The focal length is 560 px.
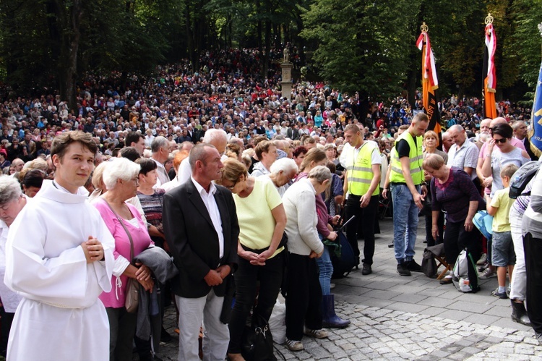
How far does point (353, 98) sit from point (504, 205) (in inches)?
1115

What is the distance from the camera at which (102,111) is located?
25844 mm

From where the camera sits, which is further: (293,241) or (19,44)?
(19,44)

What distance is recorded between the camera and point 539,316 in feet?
16.6

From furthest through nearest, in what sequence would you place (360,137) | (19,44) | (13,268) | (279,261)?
1. (19,44)
2. (360,137)
3. (279,261)
4. (13,268)

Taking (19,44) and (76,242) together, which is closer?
(76,242)

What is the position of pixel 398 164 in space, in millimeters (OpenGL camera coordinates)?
(1733, 216, -7598)

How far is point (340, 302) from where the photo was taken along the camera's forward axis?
645 cm

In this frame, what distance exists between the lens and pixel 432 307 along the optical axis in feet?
20.0

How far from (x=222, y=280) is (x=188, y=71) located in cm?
4585

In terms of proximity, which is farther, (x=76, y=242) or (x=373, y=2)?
(x=373, y=2)

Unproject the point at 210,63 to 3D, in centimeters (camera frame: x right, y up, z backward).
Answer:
(-528, 1025, -4897)

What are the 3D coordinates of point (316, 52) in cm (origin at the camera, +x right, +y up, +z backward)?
(273, 773, -3378)

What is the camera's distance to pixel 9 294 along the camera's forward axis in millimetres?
4211

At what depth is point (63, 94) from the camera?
28.4 metres

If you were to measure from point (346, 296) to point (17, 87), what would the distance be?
28910mm

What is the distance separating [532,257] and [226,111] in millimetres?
25450

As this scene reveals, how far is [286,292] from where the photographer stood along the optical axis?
520 centimetres

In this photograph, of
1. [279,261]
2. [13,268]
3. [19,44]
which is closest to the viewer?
[13,268]

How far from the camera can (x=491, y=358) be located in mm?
4691

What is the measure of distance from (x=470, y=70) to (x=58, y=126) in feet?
114

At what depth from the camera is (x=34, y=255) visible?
278 cm

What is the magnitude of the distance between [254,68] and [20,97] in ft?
81.1
